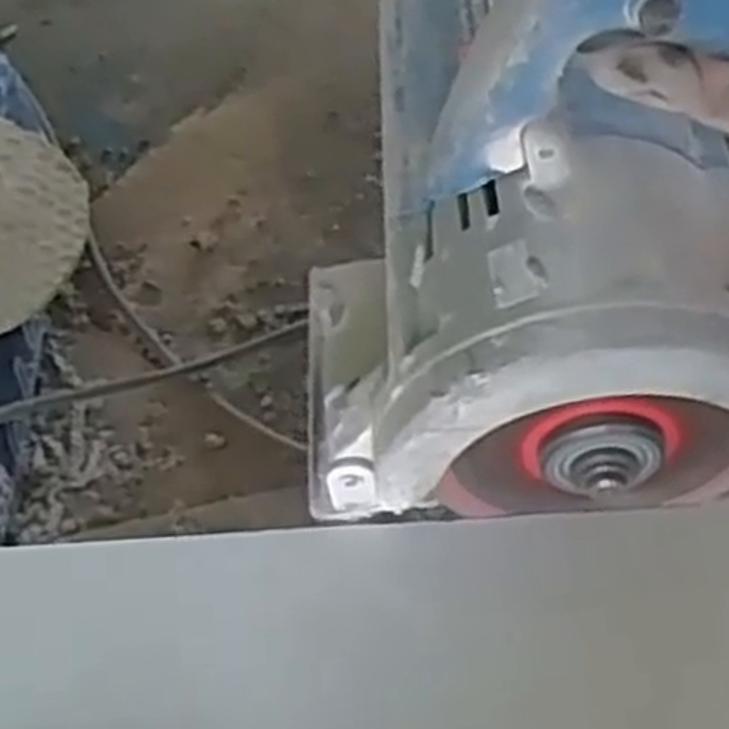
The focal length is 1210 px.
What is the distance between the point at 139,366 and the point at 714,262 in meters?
0.483

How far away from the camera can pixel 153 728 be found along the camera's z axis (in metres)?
0.345

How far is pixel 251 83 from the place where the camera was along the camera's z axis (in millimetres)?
836

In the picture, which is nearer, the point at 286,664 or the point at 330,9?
the point at 286,664

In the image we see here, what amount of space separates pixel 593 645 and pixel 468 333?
110mm

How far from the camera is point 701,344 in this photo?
0.287 meters

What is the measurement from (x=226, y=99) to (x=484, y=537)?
1.760 ft

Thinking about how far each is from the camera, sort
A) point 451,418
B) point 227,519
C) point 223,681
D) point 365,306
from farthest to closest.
point 227,519
point 365,306
point 223,681
point 451,418

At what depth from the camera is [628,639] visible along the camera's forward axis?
1.157 feet

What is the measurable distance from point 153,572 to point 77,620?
0.024 m

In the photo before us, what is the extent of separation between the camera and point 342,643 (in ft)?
1.167

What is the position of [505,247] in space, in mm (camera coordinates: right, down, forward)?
(36, -30, 307)

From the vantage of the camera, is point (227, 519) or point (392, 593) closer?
point (392, 593)

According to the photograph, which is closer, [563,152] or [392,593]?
[563,152]

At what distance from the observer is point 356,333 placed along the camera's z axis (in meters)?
0.405

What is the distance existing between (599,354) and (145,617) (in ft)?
0.519

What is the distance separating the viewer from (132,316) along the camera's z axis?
0.750 meters

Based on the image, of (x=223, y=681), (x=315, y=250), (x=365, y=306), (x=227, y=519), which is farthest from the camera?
(x=315, y=250)

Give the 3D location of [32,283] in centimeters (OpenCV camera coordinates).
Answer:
(-17.8, -4.4, 65.7)

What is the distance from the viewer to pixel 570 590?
36.0 cm

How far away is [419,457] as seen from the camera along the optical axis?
1.028ft

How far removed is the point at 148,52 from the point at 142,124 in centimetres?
6.4

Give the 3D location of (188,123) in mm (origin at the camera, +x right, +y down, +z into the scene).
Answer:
(-121, -165, 824)
